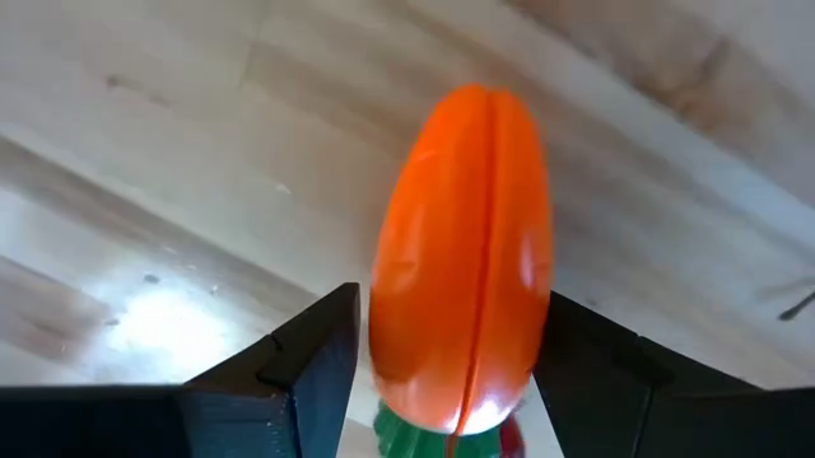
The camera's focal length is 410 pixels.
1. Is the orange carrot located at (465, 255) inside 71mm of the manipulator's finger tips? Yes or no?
yes
